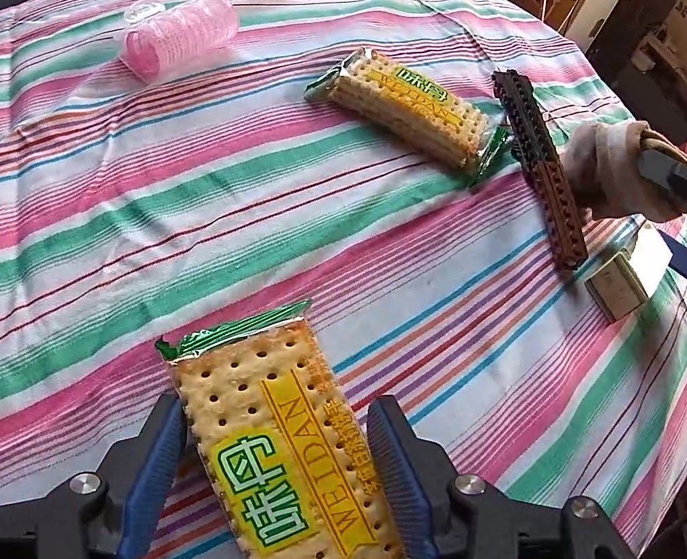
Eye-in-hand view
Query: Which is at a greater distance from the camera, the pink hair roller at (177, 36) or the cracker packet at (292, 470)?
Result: the pink hair roller
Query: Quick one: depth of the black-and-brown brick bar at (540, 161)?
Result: 21.7 cm
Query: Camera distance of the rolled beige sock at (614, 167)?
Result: 18.4 cm
